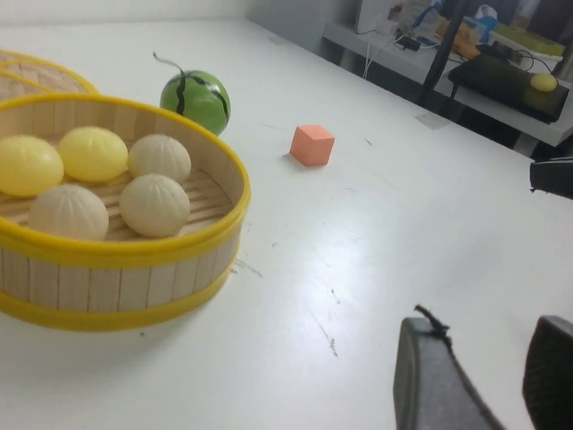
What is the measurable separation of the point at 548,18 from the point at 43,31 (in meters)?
1.23

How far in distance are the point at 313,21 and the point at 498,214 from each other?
0.78 metres

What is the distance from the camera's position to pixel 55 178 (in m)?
0.41

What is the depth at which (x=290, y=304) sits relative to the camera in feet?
1.40

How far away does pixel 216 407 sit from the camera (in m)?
0.33

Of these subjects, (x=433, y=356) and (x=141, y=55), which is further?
(x=141, y=55)

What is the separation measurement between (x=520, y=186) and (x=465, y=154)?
90mm

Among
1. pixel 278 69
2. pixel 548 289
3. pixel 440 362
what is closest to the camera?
pixel 440 362

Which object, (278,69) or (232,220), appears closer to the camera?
(232,220)

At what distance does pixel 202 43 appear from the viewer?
0.90 m

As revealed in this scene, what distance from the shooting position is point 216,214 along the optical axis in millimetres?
449

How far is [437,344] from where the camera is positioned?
101 millimetres

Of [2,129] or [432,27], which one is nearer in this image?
[2,129]

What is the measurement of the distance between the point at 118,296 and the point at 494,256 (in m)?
0.40

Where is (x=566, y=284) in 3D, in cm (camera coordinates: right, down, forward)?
(29.0, 7.2, 56.6)

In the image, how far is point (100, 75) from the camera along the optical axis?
2.247 ft

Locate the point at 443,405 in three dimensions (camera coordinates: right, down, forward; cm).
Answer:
(2.4, 3.0, 8.5)

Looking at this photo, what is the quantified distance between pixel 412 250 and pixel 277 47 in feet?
1.96

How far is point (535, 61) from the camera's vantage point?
1.31 m

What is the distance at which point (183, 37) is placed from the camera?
900 mm

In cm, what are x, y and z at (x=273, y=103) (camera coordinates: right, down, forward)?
(-1.8, -15.9, 76.7)

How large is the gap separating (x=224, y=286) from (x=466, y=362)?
0.20 meters

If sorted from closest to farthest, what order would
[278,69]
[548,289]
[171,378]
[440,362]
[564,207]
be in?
[440,362], [171,378], [548,289], [564,207], [278,69]
